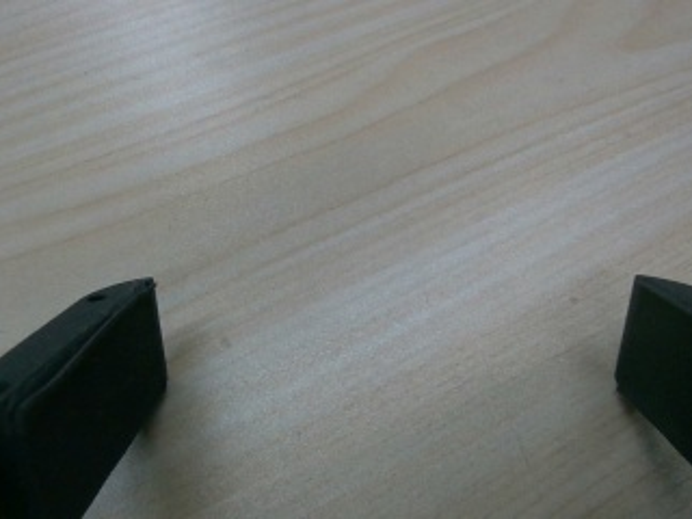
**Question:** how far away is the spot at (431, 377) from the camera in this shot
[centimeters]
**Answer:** approximately 10.7 cm

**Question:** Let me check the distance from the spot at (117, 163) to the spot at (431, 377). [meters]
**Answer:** approximately 0.101 m

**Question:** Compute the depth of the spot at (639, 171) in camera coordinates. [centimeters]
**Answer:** approximately 12.8 cm

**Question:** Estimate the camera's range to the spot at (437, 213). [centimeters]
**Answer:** approximately 12.4 cm

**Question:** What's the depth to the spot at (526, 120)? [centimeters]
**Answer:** approximately 13.6 cm

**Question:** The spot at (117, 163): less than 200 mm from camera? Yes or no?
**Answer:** yes

